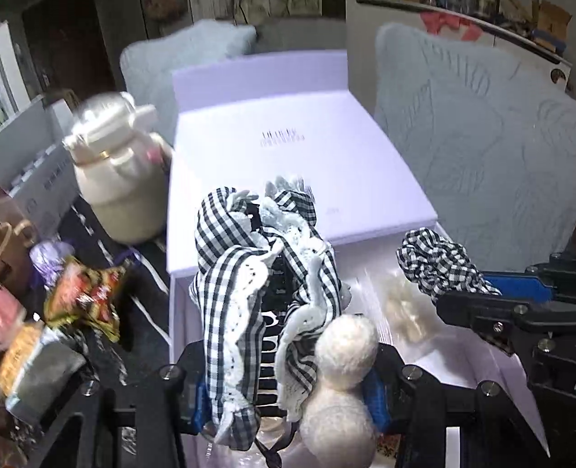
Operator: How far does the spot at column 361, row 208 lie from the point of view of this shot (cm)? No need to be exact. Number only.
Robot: 22
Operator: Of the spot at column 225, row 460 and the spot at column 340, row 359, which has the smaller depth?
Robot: spot at column 340, row 359
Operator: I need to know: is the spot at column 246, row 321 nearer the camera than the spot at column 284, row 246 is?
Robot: Yes.
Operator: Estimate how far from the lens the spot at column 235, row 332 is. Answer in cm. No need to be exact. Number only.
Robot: 7
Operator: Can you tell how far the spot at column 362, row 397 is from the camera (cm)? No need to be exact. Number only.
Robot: 7
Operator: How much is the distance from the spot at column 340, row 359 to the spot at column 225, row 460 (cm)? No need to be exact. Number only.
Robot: 16
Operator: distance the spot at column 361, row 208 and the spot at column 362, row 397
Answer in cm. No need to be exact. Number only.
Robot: 17
